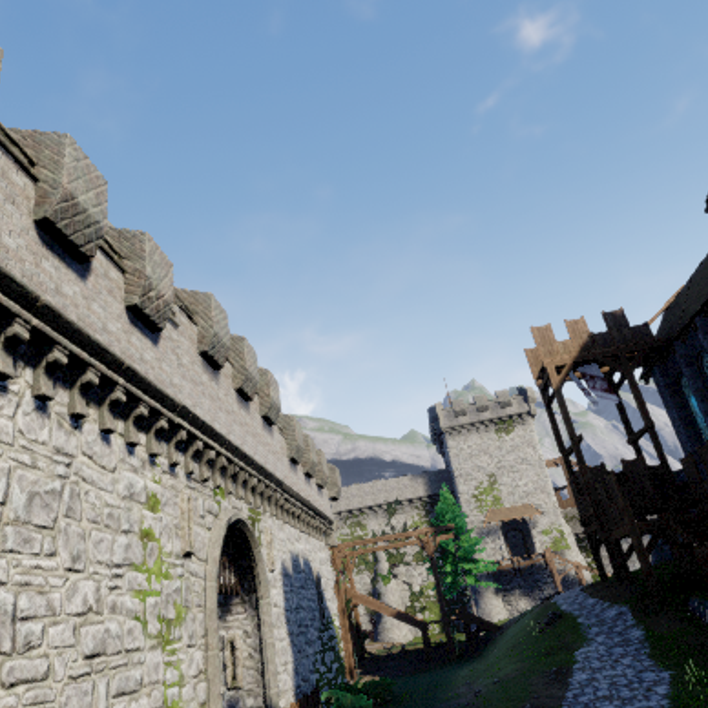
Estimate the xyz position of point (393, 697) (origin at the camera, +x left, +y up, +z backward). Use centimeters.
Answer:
(-169, -1513, -2643)

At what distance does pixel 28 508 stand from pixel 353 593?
1310 inches

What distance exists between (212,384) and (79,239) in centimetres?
727

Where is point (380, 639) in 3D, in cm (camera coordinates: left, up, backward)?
(-259, -2897, -6071)

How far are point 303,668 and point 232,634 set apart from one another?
207 inches

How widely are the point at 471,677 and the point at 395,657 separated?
15483 millimetres

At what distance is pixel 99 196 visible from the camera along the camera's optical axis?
1057 centimetres

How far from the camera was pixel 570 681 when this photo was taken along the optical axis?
18575 millimetres

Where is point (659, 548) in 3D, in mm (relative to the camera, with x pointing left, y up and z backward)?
(-18143, -11511, -35805)

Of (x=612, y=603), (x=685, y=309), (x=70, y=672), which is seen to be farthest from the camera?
(x=685, y=309)

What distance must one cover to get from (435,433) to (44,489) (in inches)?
2513

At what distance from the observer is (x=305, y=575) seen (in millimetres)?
26063

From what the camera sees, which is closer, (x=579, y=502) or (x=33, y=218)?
(x=33, y=218)

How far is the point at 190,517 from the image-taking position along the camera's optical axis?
14216 millimetres

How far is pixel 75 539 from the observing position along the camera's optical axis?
31.6 ft

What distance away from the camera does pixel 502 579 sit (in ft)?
197

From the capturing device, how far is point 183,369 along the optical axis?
572 inches

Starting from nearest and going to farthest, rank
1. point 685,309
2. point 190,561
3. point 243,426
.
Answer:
point 190,561, point 243,426, point 685,309

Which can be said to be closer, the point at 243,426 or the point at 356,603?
the point at 243,426

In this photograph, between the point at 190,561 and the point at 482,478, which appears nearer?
the point at 190,561

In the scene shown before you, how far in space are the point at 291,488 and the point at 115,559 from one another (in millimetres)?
13476

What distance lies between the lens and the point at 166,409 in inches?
529

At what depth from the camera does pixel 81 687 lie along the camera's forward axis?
29.8 feet
